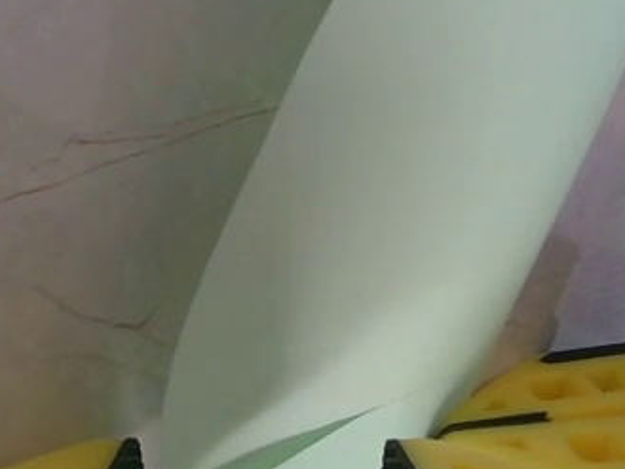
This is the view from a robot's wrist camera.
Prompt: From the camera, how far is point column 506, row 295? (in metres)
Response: The estimated depth of point column 506, row 295 from the camera is 0.15 metres.

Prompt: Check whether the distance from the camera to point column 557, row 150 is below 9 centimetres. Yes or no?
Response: no

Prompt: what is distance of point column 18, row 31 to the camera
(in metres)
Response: The camera sees point column 18, row 31 at a depth of 0.07 metres.

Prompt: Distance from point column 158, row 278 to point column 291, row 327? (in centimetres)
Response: The real-world distance between point column 291, row 327 and point column 158, row 278 is approximately 3 centimetres.

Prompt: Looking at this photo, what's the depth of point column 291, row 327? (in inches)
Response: The camera is separated from point column 291, row 327 by 4 inches.

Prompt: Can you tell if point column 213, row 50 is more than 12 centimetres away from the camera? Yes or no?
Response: no

